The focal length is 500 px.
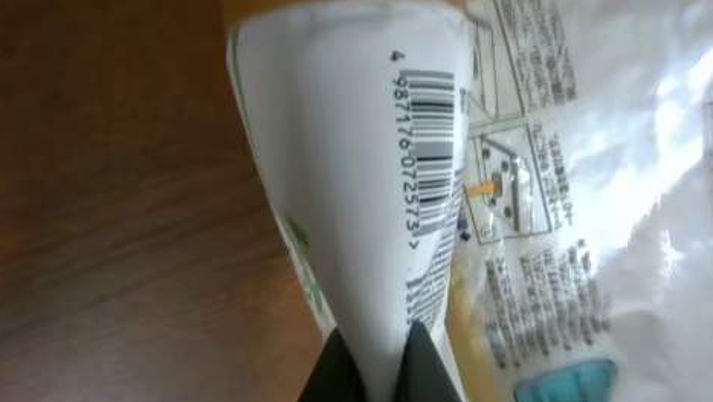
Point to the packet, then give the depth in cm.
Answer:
(351, 129), 8.0 cm

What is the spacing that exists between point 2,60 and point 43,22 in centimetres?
1.5

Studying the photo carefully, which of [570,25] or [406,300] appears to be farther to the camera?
[570,25]

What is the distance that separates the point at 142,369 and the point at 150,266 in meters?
0.04

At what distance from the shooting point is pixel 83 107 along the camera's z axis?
0.14 meters

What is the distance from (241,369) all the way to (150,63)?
10.0cm

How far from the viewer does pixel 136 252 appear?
0.497 ft

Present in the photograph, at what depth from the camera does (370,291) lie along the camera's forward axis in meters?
0.08

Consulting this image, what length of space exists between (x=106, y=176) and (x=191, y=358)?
6.4 cm

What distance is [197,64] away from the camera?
0.449 feet

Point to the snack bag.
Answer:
(645, 161)

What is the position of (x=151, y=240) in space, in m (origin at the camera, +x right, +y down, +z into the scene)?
(-0.060, 0.012, 0.151)

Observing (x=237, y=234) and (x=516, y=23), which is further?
(x=237, y=234)

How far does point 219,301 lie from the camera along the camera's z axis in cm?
16.0

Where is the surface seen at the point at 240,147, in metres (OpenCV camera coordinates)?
(-0.034, -0.016, 0.146)

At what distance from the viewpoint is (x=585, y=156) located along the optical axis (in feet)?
0.48

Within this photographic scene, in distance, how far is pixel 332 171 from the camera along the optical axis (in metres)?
0.08

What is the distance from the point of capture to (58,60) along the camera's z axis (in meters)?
0.13

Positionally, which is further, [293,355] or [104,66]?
[293,355]
